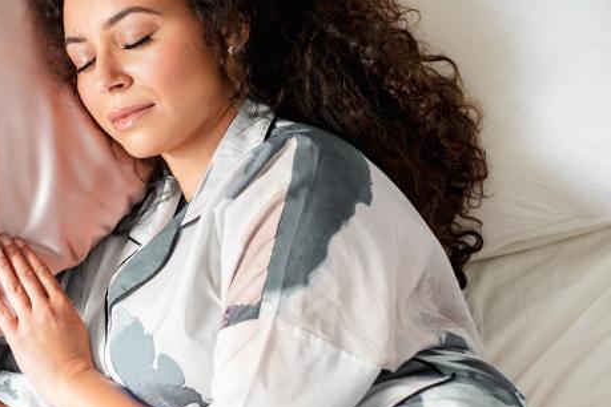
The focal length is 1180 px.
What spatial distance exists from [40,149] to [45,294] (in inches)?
6.9

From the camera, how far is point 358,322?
118 centimetres

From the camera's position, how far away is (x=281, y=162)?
4.21 feet

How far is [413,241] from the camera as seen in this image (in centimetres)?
129

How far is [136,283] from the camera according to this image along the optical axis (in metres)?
1.38

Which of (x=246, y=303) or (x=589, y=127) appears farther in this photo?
(x=589, y=127)

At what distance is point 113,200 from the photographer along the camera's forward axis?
4.78 ft

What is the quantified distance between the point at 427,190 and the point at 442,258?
6.3 inches

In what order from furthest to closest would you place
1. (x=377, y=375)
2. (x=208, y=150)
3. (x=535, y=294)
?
(x=535, y=294)
(x=208, y=150)
(x=377, y=375)

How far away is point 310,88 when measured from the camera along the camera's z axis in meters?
1.39

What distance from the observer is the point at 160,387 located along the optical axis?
133 centimetres

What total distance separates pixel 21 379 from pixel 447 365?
55cm

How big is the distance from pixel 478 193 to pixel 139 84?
535mm

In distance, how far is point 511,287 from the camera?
1.68 meters

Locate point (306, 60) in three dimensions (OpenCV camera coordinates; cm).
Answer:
(0, -17, 140)

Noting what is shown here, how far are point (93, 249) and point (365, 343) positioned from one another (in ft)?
1.58

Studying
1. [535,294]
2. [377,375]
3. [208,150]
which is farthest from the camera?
[535,294]

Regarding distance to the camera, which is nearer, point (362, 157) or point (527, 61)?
point (362, 157)

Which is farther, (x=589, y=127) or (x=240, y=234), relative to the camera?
(x=589, y=127)

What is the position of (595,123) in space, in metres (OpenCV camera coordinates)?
(0.39, -0.11, 1.63)

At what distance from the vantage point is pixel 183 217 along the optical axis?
1.37 meters

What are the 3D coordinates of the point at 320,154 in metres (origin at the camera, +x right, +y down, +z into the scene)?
(0.02, -0.05, 1.28)

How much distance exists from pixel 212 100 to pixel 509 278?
0.56 metres
